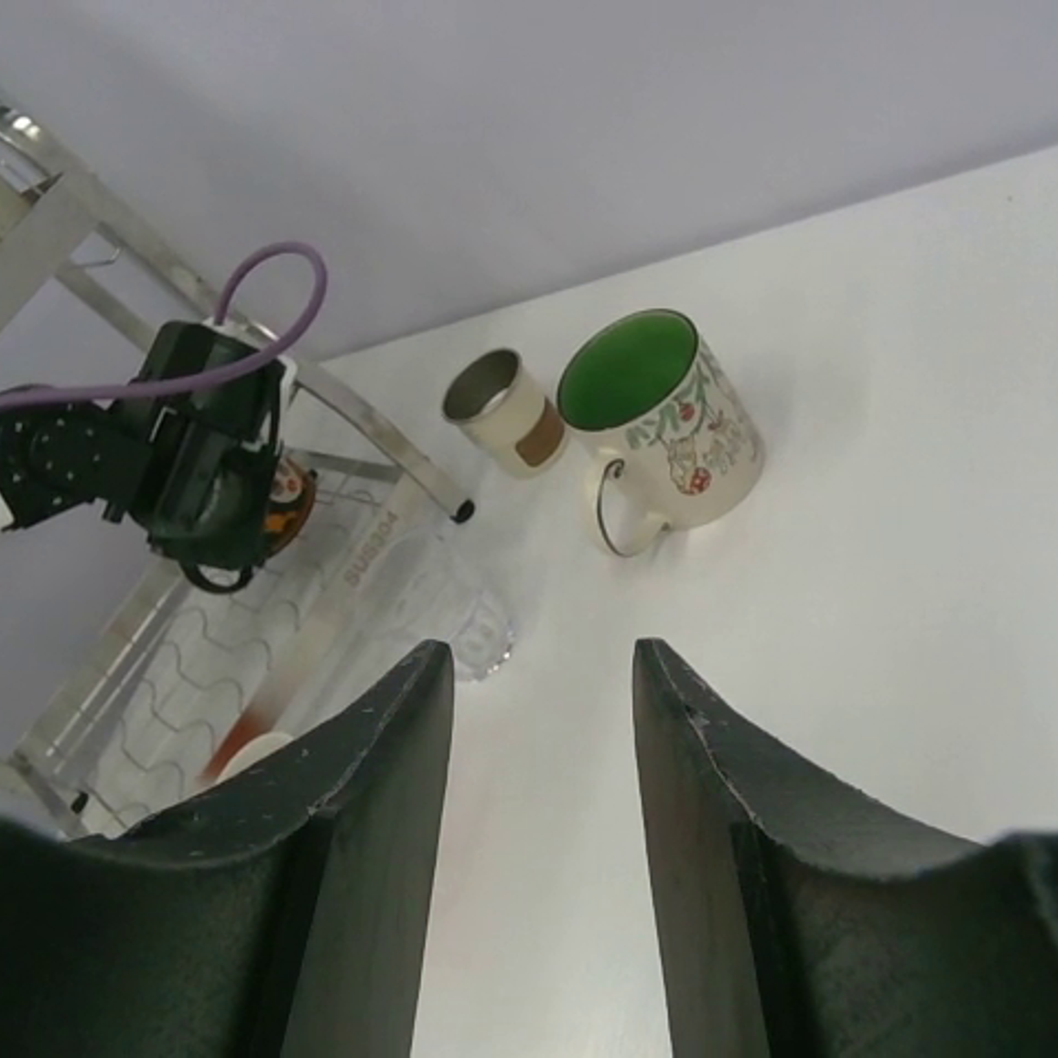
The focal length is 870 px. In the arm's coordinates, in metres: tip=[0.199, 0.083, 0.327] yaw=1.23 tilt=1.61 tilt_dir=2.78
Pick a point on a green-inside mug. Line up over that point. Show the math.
Green-inside mug: at (677, 461)
Where the gripper would land: (948, 1031)
Gap right in the picture ≈ -0.058 m
Gap up in the picture ≈ 0.309 m
Picture right, in the arm's axes = (cos(yaw), sin(yaw)) = (cos(1.23), sin(1.23)) = (0.334, 0.942)
Picture up, in the arm's axes = (-sin(yaw), cos(yaw)) = (-0.942, 0.334)
Move = gap right × picture right + gap up × picture up = -0.058 × (0.334, 0.942) + 0.309 × (-0.942, 0.334) = (-0.310, 0.049) m
New position = tip + move = (0.199, 0.083) + (-0.310, 0.049) = (-0.111, 0.132) m
Distance to move = √((-0.310)² + 0.049²) = 0.314 m
Lined up to begin with (within 0.02 m)? 0.314 ≥ 0.02, so no
